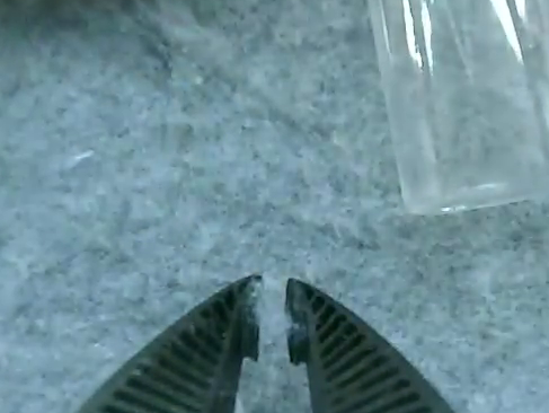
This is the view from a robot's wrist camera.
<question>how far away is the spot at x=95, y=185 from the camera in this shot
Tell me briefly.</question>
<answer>Roughly 14.2 cm.</answer>
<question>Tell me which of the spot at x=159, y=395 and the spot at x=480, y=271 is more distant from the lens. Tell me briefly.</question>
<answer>The spot at x=480, y=271 is the farther one.</answer>
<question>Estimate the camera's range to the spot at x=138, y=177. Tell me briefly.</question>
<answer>The depth is 14.2 cm.</answer>
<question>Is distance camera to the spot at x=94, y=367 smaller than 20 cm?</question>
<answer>yes</answer>
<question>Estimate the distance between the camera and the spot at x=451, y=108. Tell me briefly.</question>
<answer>The camera is 14.1 cm from the spot at x=451, y=108.</answer>
